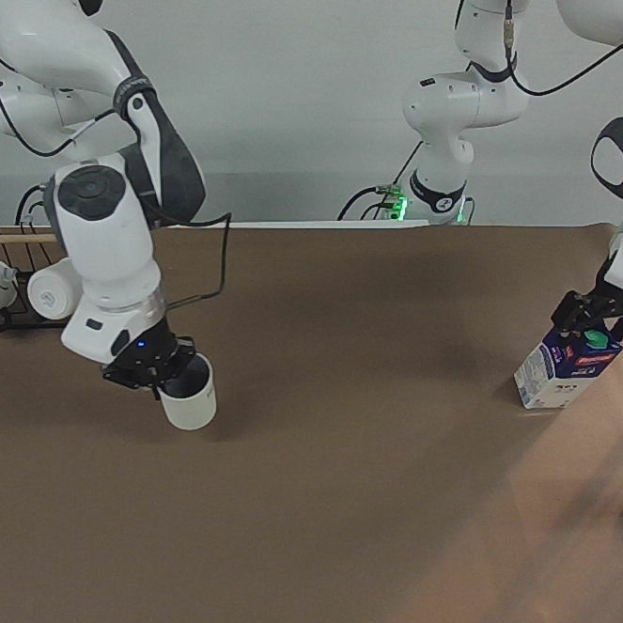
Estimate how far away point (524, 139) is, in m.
1.840
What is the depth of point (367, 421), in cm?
97.8
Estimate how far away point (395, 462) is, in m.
0.938
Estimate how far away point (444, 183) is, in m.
1.268
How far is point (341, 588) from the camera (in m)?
0.823
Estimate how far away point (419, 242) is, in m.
1.228
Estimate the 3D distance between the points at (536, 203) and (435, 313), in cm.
121.3
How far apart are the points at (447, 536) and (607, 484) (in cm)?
28.6
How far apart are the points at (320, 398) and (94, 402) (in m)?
0.391
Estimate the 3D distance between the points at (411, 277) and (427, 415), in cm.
31.8
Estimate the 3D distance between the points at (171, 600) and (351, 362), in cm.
49.8
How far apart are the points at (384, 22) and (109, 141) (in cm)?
86.3
